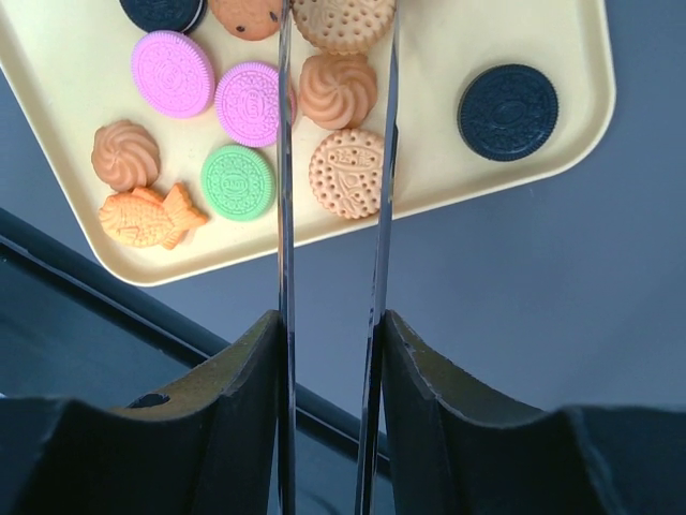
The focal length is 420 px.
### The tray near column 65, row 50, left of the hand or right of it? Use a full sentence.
With respect to the fingers, the tray near column 65, row 50 is located on the left.

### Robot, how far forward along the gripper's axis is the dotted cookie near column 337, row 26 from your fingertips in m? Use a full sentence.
Along where the gripper points, the separation between its tips and the dotted cookie near column 337, row 26 is 0.129m.

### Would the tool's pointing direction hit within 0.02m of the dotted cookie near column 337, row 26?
No.

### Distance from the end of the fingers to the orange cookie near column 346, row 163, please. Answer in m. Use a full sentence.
Right now, the orange cookie near column 346, row 163 is 0.106m from the gripper tips.

